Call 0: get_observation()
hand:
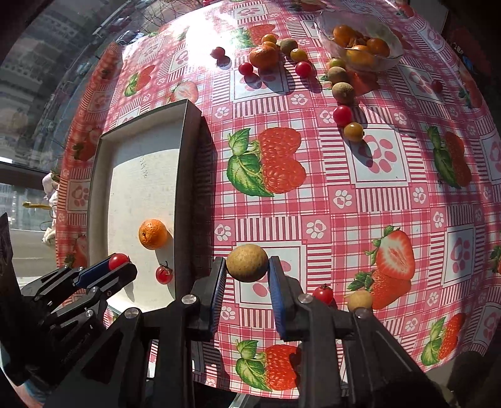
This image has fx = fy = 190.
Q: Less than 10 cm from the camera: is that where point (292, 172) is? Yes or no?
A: no
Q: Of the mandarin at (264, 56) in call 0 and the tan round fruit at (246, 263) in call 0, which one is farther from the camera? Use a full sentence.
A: Of the pair the tan round fruit at (246, 263) in call 0 and the mandarin at (264, 56) in call 0, the one farther out is the mandarin.
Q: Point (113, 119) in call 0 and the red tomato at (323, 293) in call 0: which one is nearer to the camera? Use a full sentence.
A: Weighing point (113, 119) in call 0 against the red tomato at (323, 293) in call 0 for camera distance, the nearer is the red tomato at (323, 293) in call 0.
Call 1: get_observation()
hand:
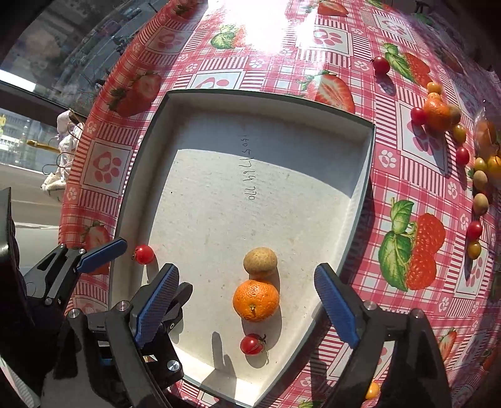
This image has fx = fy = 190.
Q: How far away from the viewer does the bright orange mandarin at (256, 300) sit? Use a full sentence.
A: The camera's distance to the bright orange mandarin at (256, 300) comes out to 13.2 cm.
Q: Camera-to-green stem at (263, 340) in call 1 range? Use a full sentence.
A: The green stem at (263, 340) in call 1 appears at a camera distance of 14.7 cm.
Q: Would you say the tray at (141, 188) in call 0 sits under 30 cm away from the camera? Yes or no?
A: yes
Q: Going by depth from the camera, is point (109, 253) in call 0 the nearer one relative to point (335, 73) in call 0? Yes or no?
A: no
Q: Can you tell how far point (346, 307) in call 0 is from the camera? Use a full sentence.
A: Measured from the camera, point (346, 307) in call 0 is 16.2 cm away.
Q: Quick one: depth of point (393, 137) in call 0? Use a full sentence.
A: From where the picture was taken, point (393, 137) in call 0 is about 15.5 cm away.
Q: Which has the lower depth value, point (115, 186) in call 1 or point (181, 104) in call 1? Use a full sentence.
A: Of the two, point (115, 186) in call 1 and point (181, 104) in call 1, the one nearest the camera is point (181, 104) in call 1.
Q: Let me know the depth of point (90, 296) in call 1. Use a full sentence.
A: The distance from the camera to point (90, 296) in call 1 is 21.3 cm.
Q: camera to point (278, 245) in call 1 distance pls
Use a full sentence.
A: The estimated depth of point (278, 245) in call 1 from the camera is 15.9 cm.
